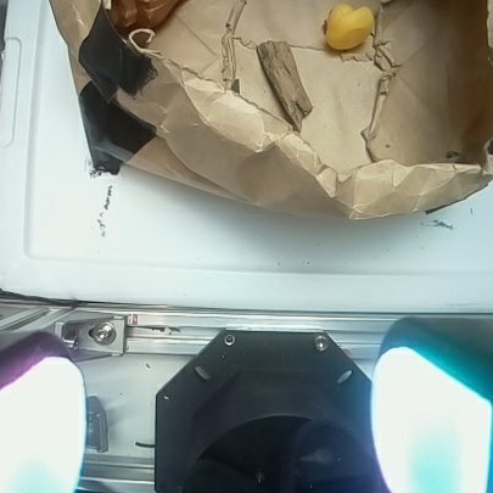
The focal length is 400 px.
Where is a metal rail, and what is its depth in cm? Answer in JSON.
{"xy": [127, 329], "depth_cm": 28.1}
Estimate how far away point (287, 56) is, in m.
0.282
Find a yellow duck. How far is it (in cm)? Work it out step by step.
Location: (349, 28)
Edges: (323, 27), (373, 27)
Apparent size = 373 − 323 = 50 px
Physical size ≈ 3.3 cm
Distance = focal length × physical size ÷ apparent size = 400 × 3.3 ÷ 50 = 26.4 cm
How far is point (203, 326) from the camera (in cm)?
27.8
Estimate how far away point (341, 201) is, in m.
0.167
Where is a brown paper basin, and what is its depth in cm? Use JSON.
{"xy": [357, 190], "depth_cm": 16.8}
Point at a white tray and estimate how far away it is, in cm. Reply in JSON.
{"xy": [247, 251], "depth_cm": 27.9}
